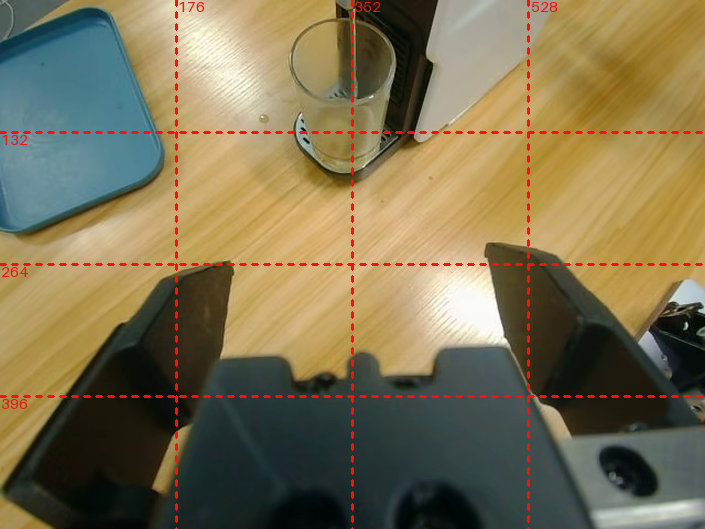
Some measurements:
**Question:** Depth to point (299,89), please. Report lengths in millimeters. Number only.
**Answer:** 229

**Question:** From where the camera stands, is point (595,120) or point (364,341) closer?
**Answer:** point (364,341)

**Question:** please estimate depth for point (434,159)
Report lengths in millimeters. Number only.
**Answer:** 333

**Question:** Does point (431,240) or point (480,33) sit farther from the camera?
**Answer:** point (431,240)

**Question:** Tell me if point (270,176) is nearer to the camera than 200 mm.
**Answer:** no

